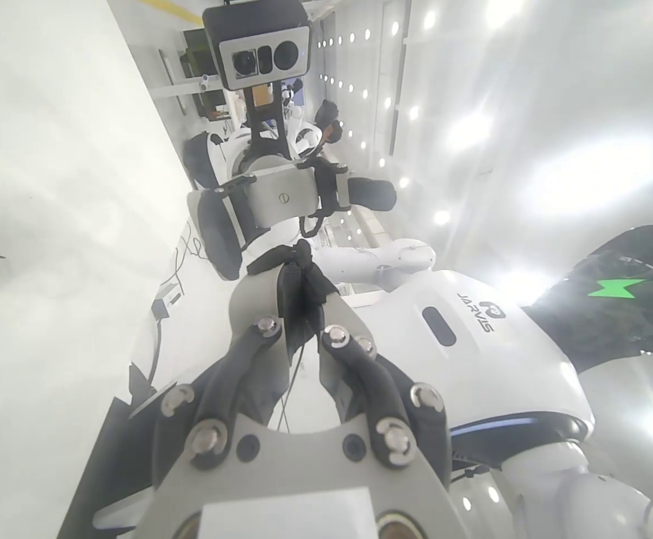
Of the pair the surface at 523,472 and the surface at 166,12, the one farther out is the surface at 166,12.
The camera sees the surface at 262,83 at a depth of 0.18 m.
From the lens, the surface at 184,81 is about 2.19 m away.
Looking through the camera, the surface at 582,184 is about 3.23 m away.
